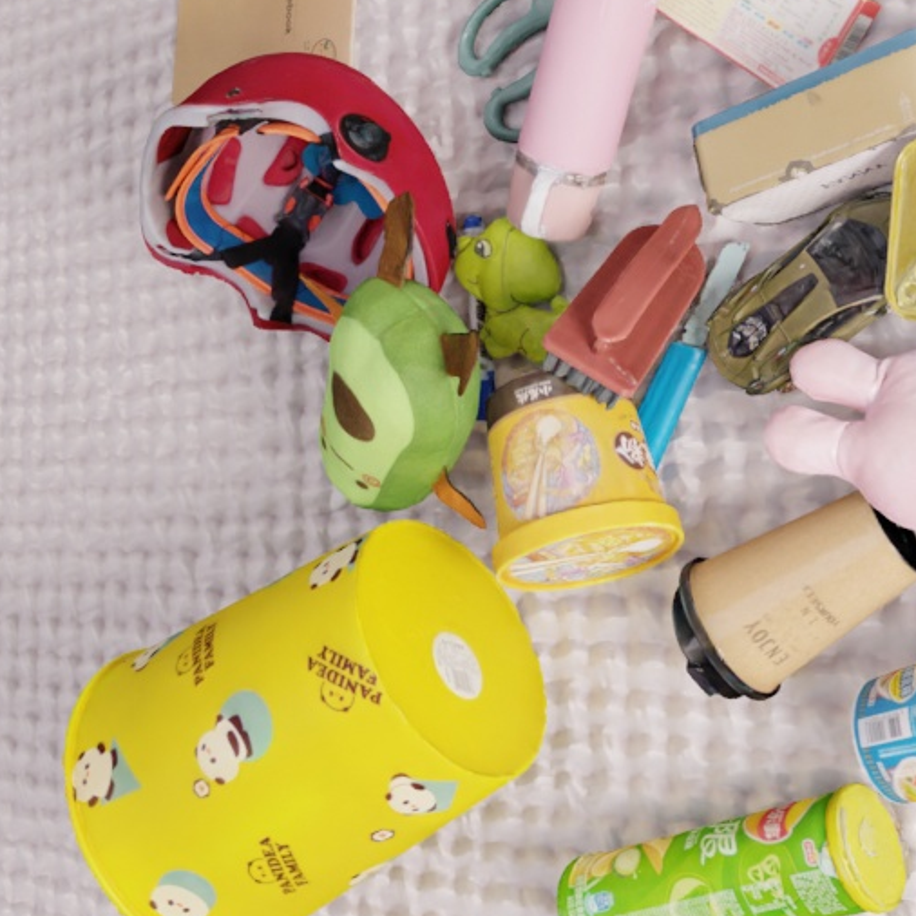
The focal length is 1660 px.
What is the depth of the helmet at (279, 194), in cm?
118.7
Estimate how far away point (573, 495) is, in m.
0.98
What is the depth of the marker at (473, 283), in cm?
117.8
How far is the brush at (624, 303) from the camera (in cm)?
102.8
